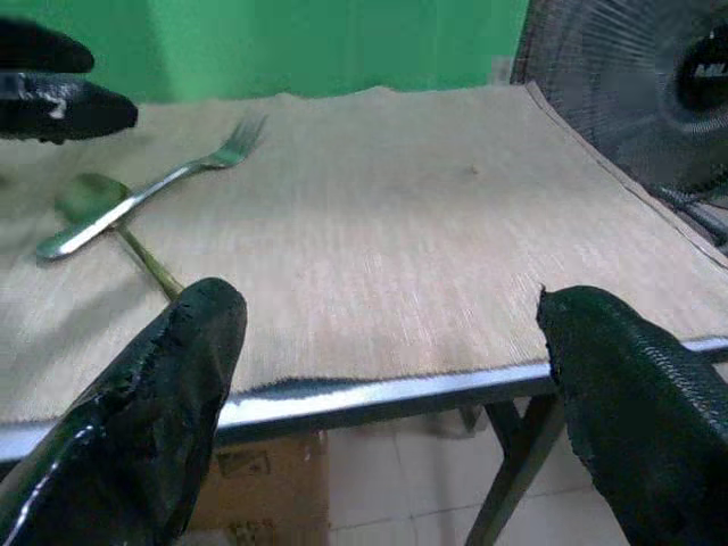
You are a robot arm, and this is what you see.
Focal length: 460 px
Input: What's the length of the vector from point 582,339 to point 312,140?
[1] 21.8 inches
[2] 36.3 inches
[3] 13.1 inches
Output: 3
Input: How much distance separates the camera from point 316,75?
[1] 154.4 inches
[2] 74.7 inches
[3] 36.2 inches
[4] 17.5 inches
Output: 4
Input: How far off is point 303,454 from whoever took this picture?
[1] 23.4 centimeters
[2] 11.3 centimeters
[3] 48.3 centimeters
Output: 3
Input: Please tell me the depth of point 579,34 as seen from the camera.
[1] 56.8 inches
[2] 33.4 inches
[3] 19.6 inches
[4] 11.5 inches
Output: 3
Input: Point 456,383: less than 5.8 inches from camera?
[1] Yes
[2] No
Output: 2
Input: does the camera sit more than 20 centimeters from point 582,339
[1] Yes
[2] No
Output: 2
